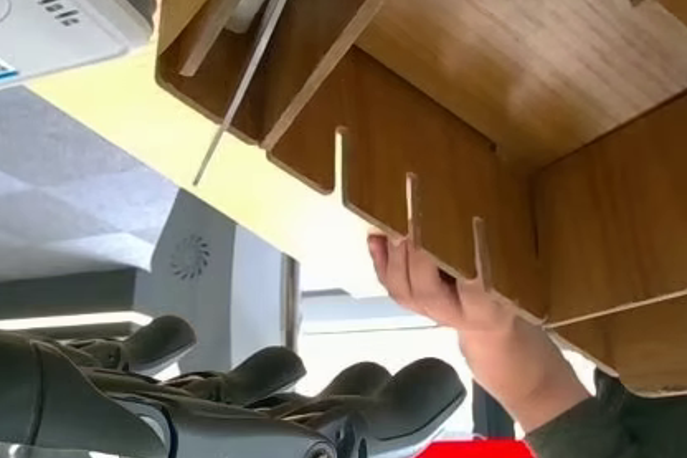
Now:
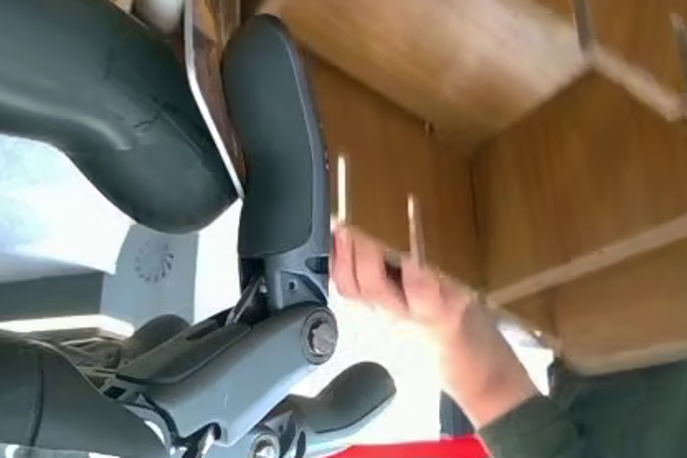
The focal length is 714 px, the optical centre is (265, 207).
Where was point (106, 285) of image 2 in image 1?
[139, 281]
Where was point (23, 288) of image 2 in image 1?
[55, 284]
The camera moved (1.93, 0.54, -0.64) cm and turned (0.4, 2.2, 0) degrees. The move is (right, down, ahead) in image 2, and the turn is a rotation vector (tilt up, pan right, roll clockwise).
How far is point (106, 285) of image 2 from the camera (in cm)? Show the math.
Match in image 1: (139, 281)
Lens distortion: small
Corrected for the turn = (139, 281) rotated by (-0.4, -2.2, 0) degrees = (110, 287)
Disparity in x = 110 − 106 = 4 px, too small to triangulate
Estimated depth ≈ 315.1 cm
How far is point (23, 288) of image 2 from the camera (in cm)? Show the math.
Match in image 1: (55, 284)
Lens distortion: small
Corrected for the turn = (55, 284) rotated by (-0.4, -2.2, 0) degrees = (25, 290)
Disparity in x = 25 − 23 = 2 px, too small to triangulate
Estimated depth ≈ 334.3 cm
